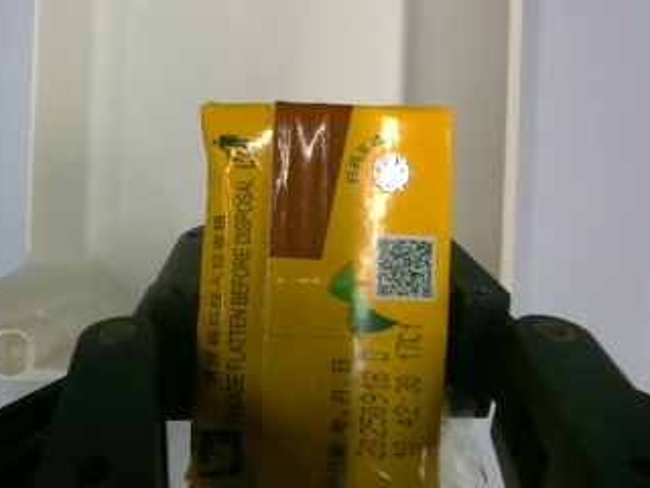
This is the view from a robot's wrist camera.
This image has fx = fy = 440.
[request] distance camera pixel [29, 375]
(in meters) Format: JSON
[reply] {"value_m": 0.148}
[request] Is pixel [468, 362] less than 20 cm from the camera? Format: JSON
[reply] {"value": true}
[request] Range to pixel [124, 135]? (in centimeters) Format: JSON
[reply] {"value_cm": 23.0}
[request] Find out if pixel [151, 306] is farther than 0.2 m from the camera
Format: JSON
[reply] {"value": false}
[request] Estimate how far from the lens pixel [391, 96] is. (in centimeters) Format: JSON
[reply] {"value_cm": 24.4}
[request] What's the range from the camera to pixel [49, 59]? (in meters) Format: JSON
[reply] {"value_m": 0.210}
